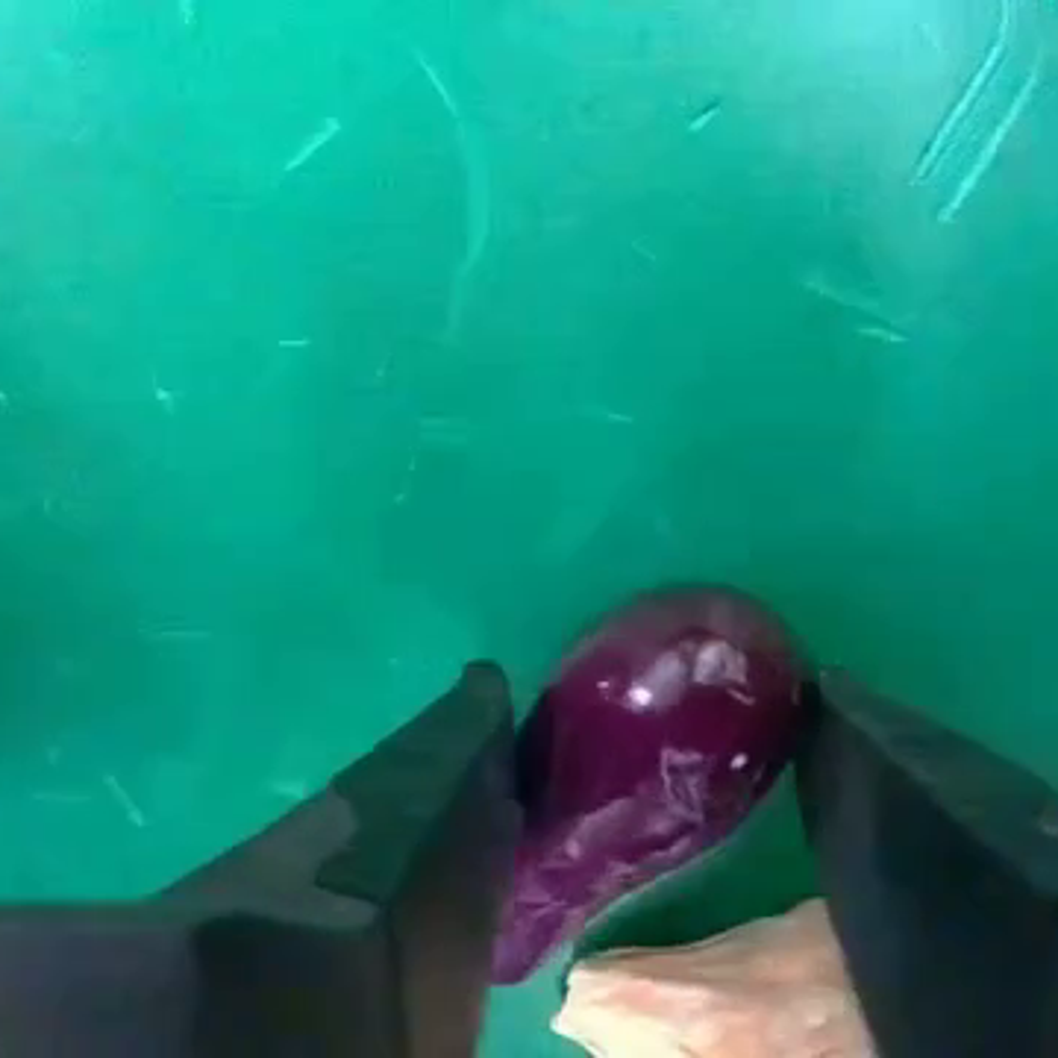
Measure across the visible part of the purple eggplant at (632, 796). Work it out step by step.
Physical size ≈ 2.4 cm
Opposite edges: (551, 679), (681, 865)
Apparent size = √((681 - 551)² + (865 - 679)²) = 227 px
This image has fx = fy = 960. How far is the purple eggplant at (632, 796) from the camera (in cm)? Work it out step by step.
Depth = focal length · physical size / apparent size = 960 · 2.4 / 227 = 10.1 cm
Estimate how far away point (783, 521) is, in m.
0.11
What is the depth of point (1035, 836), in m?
0.07
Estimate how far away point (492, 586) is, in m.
0.12
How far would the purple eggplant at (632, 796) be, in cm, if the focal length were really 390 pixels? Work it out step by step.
Depth = focal length · physical size / apparent size = 390 · 2.4 / 227 = 4.1 cm
